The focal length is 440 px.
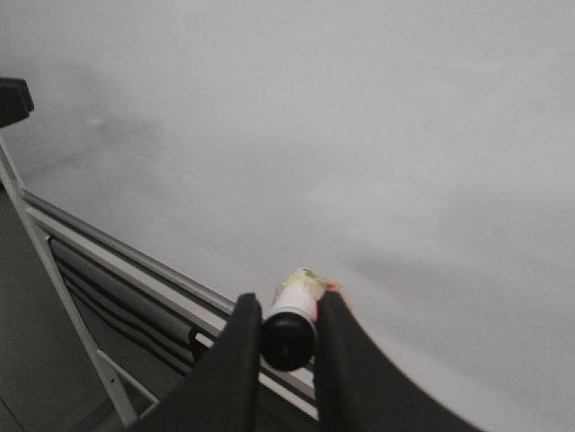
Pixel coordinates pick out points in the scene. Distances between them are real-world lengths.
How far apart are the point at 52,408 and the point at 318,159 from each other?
1.15m

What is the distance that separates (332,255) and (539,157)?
155mm

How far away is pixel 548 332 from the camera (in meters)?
0.24

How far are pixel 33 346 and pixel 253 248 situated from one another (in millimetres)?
878

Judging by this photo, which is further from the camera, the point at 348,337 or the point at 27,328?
the point at 27,328

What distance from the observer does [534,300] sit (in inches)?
9.14

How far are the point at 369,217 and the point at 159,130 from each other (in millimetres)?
213

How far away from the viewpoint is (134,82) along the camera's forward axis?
38.1 cm

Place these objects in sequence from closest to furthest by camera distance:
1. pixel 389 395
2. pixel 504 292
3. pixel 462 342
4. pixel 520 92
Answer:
pixel 389 395 → pixel 520 92 → pixel 504 292 → pixel 462 342

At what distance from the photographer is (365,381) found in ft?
0.24

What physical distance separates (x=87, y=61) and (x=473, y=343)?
39.8 centimetres

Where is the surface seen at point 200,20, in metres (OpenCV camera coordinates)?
(-0.060, -0.124, 0.296)

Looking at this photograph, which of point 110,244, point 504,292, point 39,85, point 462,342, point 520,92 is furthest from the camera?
point 110,244

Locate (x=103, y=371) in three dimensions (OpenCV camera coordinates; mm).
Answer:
(-435, 381, 1030)

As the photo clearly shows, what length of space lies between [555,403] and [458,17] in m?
0.22

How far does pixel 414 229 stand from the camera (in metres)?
0.26

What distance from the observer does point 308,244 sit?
1.083ft

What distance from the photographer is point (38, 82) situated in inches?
19.71

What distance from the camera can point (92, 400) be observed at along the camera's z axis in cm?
119.1

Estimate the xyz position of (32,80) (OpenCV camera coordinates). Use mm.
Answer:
(-295, -143, 506)

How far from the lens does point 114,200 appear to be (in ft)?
1.70

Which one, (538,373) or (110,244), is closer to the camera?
(538,373)

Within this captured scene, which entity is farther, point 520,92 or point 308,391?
point 308,391
